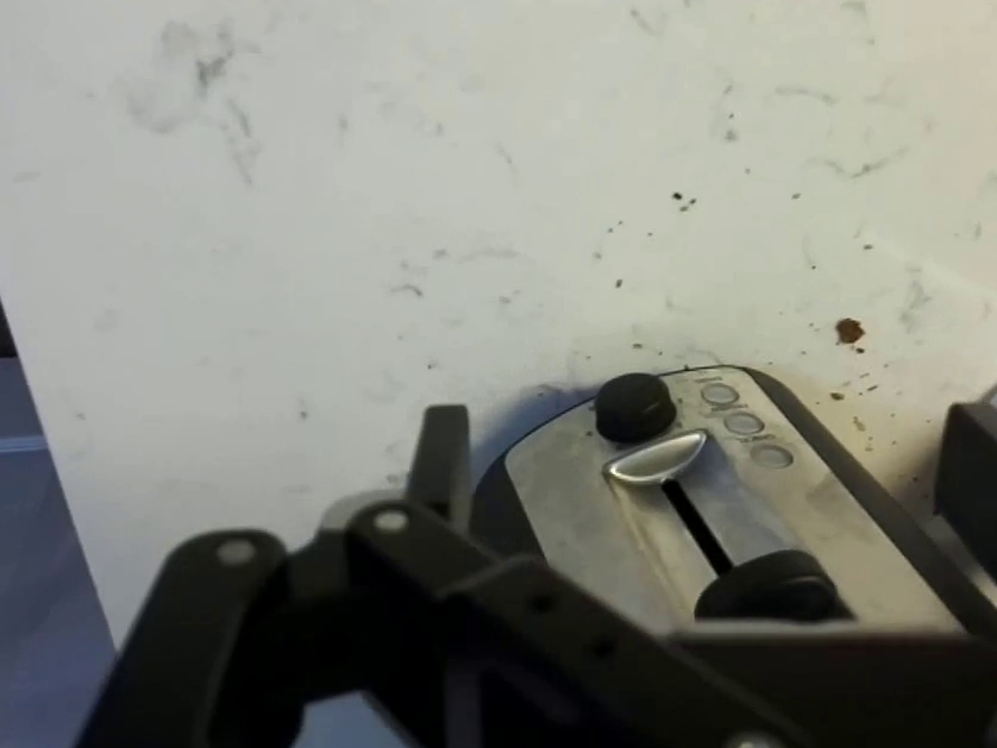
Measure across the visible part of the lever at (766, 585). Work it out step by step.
Real size: about 3.3 cm
Edge pixels: (709, 584), (836, 587)
Apparent size = sqrt((836 - 709)^2 + (587 - 584)^2) = 127 px
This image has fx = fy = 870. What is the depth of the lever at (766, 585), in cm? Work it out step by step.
Distance = focal length * real size / apparent size = 870 * 3.3 / 127 = 22.6 cm
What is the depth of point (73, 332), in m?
0.291
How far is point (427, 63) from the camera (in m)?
0.282
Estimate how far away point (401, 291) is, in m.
0.314
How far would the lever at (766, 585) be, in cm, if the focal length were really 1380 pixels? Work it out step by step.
Distance = focal length * real size / apparent size = 1380 * 3.3 / 127 = 35.9 cm
